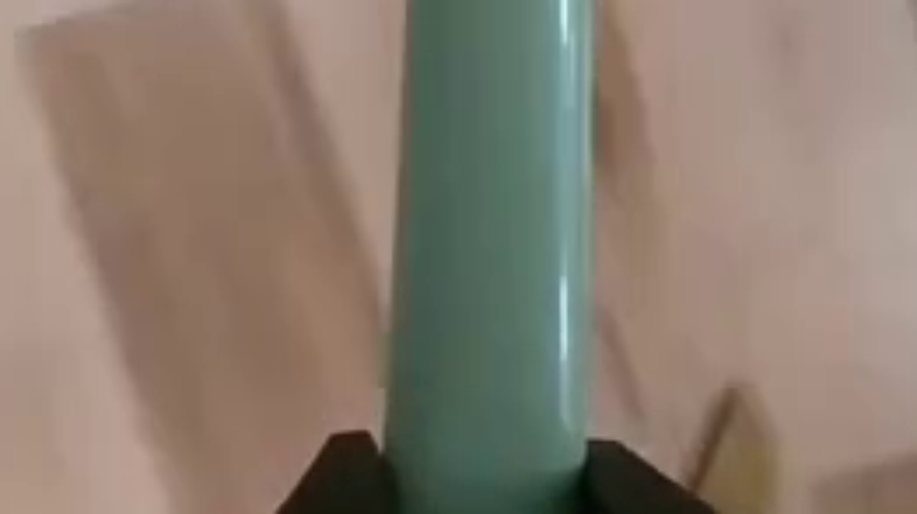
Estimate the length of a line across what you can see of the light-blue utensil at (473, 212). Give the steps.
Real size ≈ 1.5 cm
Edges: (399, 211), (592, 216)
Size in pixels = √((592 - 399)² + (216 - 211)²) = 193 px
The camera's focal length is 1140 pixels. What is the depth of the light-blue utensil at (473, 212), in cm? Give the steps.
Depth = focal length · real size / size in pixels = 1140 · 1.5 / 193 = 8.9 cm
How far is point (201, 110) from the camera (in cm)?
17.2
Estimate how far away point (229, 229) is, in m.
0.174
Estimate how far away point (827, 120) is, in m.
0.174
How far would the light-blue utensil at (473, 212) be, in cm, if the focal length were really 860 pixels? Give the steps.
Depth = focal length · real size / size in pixels = 860 · 1.5 / 193 = 6.7 cm
